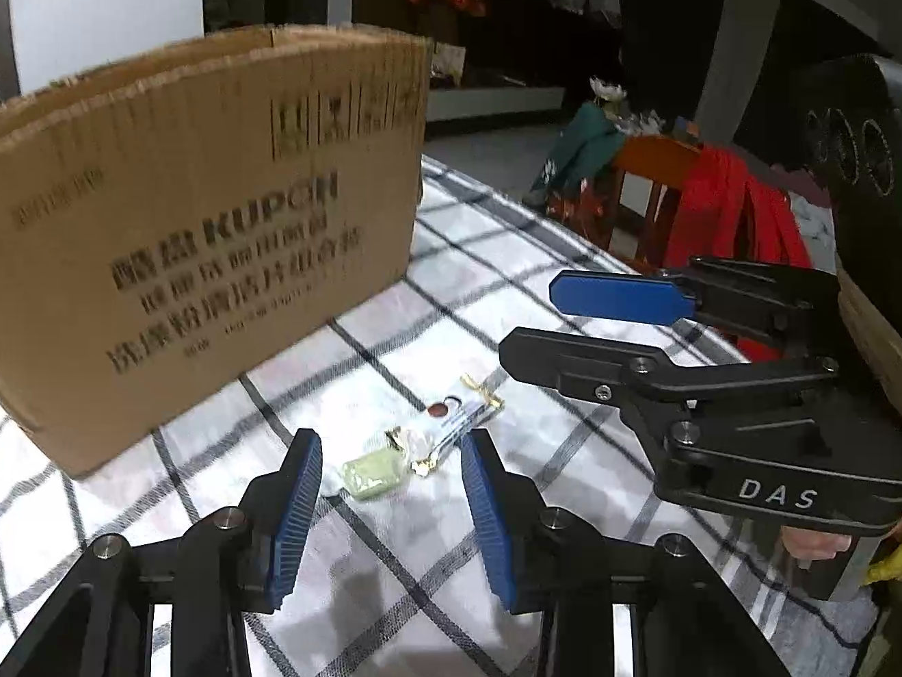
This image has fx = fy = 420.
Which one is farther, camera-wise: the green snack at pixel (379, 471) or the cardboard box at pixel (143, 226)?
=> the green snack
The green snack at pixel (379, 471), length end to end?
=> 2.7 cm
